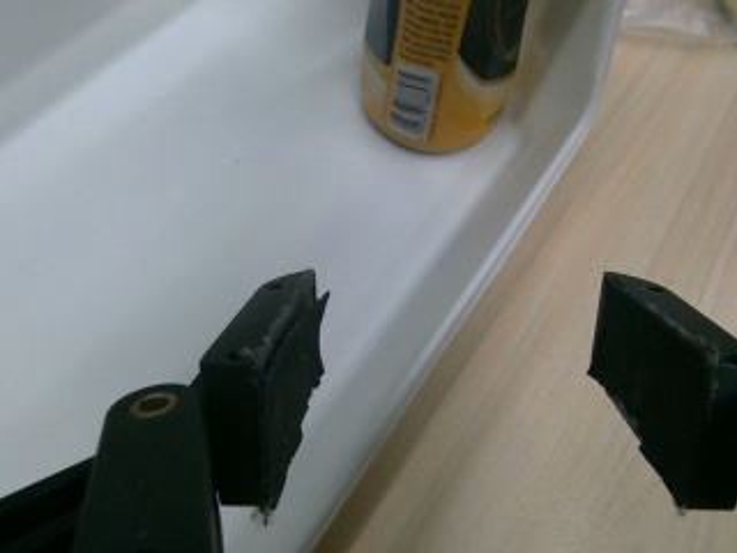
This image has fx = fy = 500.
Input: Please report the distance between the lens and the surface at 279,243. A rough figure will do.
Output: about 7in
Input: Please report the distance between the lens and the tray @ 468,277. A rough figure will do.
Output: about 7in
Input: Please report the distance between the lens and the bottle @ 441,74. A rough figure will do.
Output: about 7in
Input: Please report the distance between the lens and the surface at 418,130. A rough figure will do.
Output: about 8in
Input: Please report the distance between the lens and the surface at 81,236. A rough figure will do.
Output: about 7in
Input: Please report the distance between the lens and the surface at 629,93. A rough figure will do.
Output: about 9in
